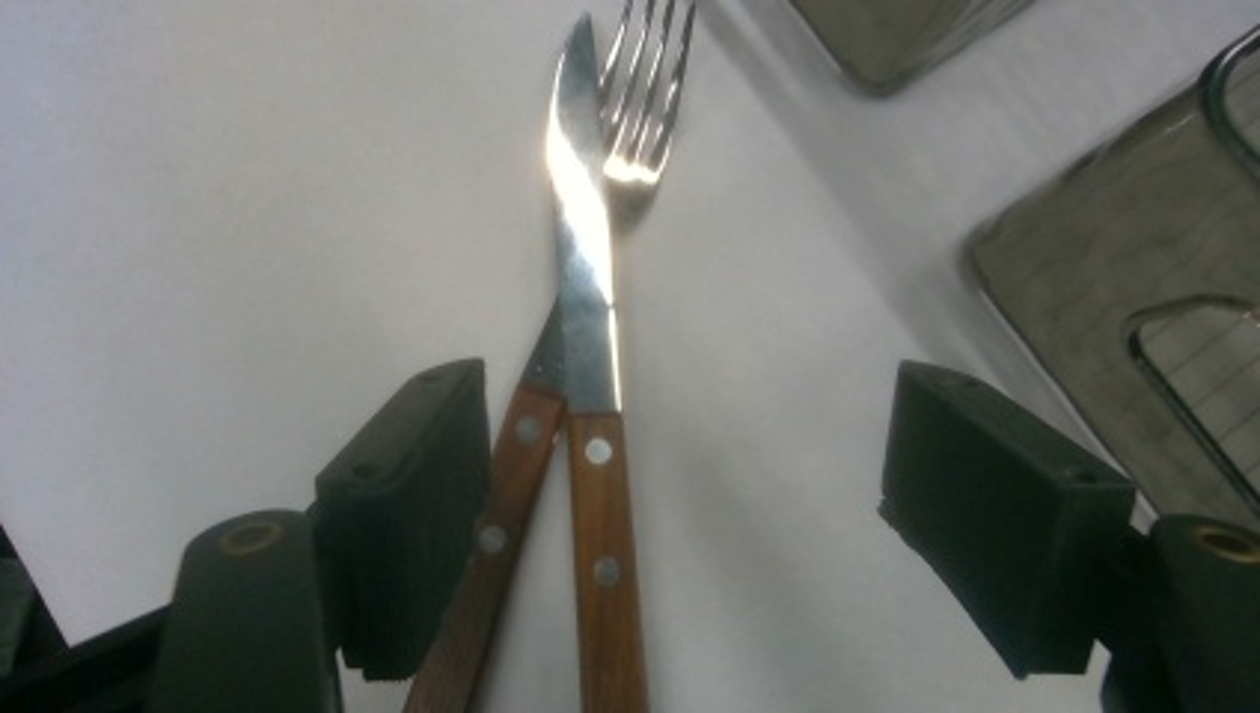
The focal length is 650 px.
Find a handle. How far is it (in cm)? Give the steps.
Position in the image: (610, 619)
Edge pixels: (574, 565), (633, 561)
Size in pixels = √((633 − 574)² + (565 − 561)²) = 59 px
True size ≈ 1.4 cm
Depth = focal length × true size / size in pixels = 650 × 1.4 / 59 = 15.4 cm
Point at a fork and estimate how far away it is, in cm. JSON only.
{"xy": [640, 111], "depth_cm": 17.9}
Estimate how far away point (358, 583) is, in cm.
6.8
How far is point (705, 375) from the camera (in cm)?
17.0
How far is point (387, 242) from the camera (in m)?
0.172
